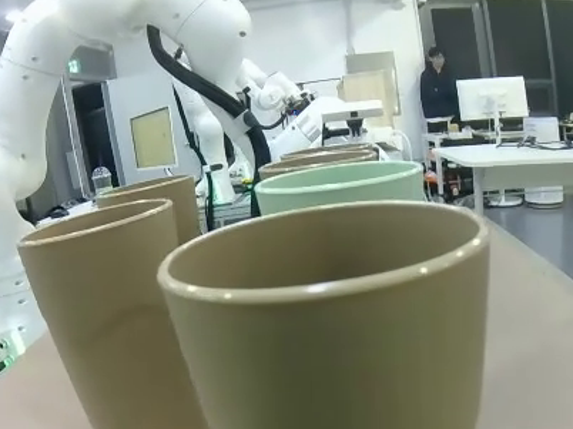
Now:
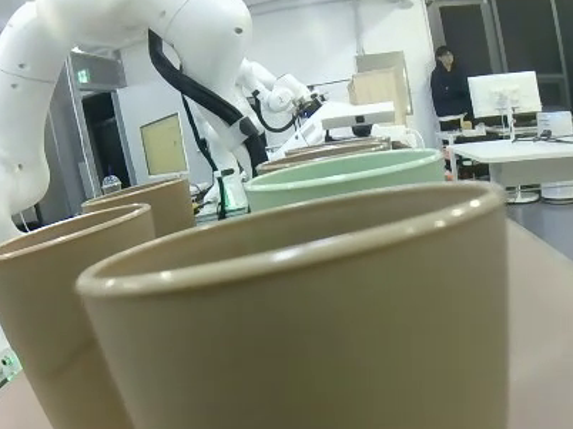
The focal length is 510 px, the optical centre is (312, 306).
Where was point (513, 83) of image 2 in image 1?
[501, 87]
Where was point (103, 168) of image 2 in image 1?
[91, 159]
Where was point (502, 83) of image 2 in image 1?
[490, 87]
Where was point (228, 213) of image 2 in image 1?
[216, 207]
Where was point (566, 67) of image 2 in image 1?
[555, 73]
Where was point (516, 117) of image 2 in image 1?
[503, 121]
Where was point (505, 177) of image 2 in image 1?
[488, 181]
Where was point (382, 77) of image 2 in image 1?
[371, 78]
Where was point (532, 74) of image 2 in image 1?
[520, 80]
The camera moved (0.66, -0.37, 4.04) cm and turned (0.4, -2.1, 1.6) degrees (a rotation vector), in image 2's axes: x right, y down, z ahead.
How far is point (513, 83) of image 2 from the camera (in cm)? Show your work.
In image 1: (501, 87)
Lens distortion: too large to triangulate
Depth ≈ 456.2 cm
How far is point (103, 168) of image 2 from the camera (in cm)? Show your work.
In image 1: (91, 159)
Lens distortion: too large to triangulate
Depth ≈ 532.9 cm
